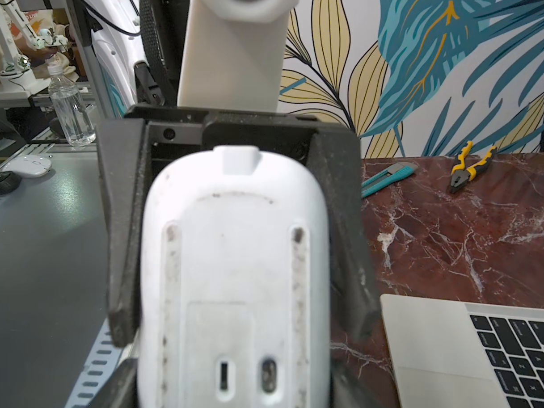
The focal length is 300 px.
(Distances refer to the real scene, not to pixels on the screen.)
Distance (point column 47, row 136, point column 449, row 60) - 99.5 centimetres
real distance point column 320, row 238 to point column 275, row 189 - 1.7 centimetres
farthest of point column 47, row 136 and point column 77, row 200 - point column 47, row 136
